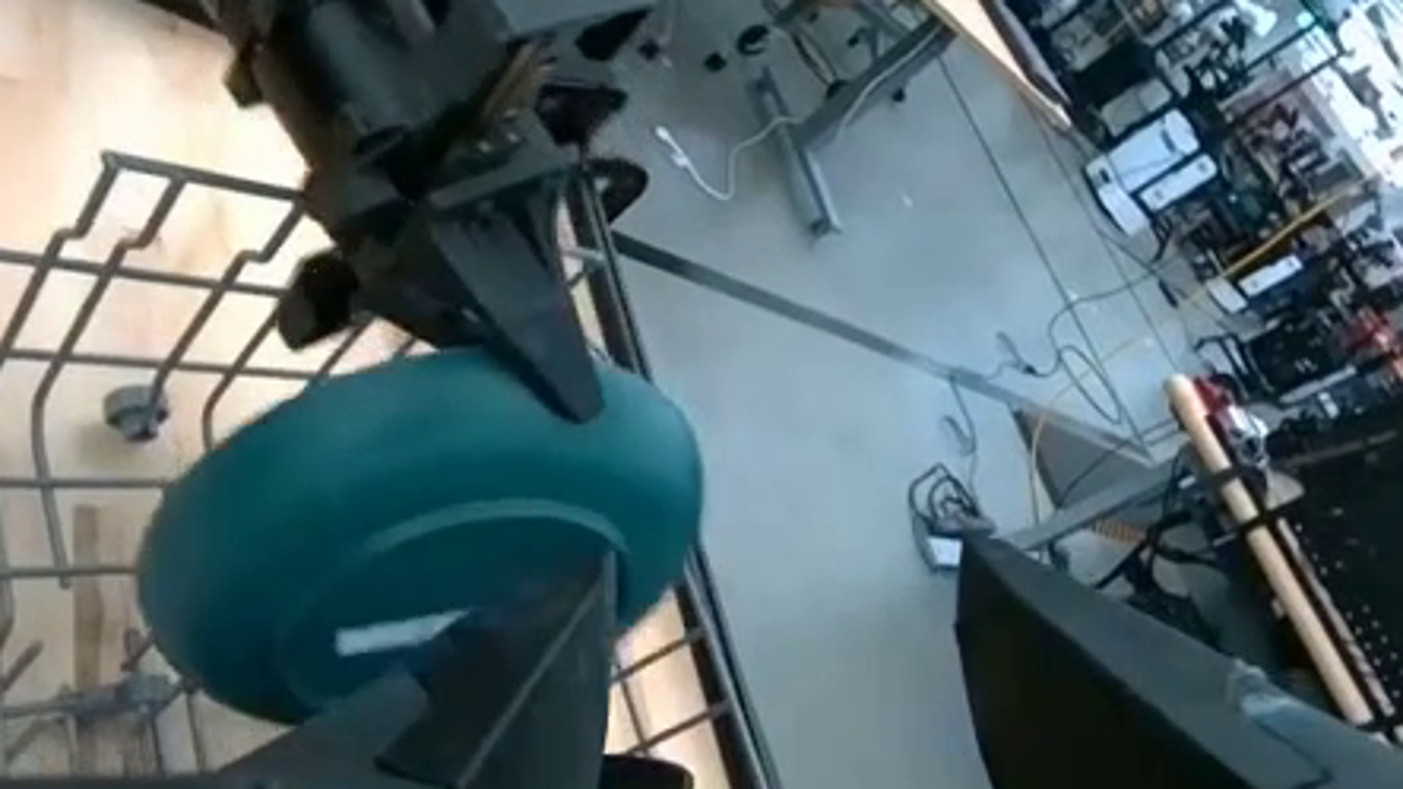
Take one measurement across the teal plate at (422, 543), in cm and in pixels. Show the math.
Real span ~ 17.4 cm
Edge pixels: (140, 599), (695, 441)
Apparent span = sqrt((695 - 140)**2 + (599 - 441)**2) = 577 px
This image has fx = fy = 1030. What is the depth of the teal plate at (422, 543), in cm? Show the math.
Depth = focal length * real span / apparent span = 1030 * 17.4 / 577 = 31.1 cm
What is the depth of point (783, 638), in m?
2.09
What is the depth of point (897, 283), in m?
3.53
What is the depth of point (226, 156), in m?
0.58
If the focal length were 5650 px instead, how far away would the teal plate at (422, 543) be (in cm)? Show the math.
Depth = focal length * real span / apparent span = 5650 * 17.4 / 577 = 170.4 cm
